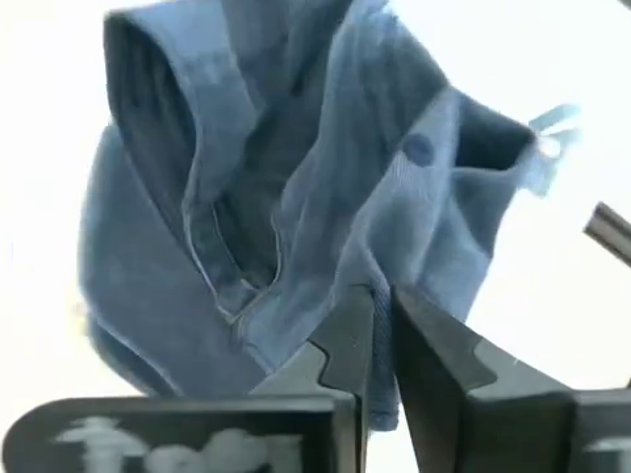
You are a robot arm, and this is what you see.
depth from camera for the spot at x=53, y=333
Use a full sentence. The estimated depth of the spot at x=53, y=333 from the camera is 26.5cm.
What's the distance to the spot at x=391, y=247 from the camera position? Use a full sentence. The spot at x=391, y=247 is at a depth of 11.2cm.
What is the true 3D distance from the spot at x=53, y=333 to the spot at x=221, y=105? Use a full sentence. The vector from the spot at x=53, y=333 to the spot at x=221, y=105 has a length of 19.1cm.
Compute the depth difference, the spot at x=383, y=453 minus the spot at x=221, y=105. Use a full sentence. With the spot at x=221, y=105 set to zero depth, the spot at x=383, y=453 sits at 11.0cm.
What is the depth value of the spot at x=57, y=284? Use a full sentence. The spot at x=57, y=284 lies at roughly 26.6cm from the camera.
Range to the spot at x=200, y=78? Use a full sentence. The spot at x=200, y=78 lies at roughly 15.3cm from the camera.
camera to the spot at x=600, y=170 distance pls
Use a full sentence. The distance from the camera to the spot at x=600, y=170 comes out to 29.7cm.
